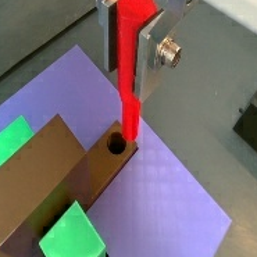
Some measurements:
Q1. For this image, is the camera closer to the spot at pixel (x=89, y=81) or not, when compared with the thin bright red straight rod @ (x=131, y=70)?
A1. no

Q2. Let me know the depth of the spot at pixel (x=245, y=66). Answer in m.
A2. 0.367 m

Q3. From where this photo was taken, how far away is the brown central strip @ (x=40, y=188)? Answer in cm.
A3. 12.1 cm

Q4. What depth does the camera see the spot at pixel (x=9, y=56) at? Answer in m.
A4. 0.309 m

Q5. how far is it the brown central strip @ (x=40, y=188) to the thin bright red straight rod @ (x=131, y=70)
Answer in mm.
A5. 76 mm

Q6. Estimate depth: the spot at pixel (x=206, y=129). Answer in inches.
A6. 12.2 in

